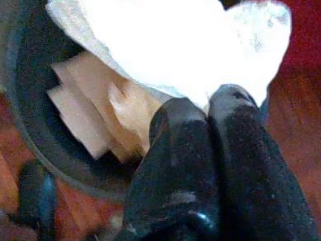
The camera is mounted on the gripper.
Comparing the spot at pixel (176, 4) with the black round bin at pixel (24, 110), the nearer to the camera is the spot at pixel (176, 4).
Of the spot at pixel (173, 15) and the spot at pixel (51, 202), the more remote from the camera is the spot at pixel (51, 202).
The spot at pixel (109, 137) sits 0.452 m from the camera.
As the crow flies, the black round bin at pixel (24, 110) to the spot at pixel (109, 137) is 0.116 m.
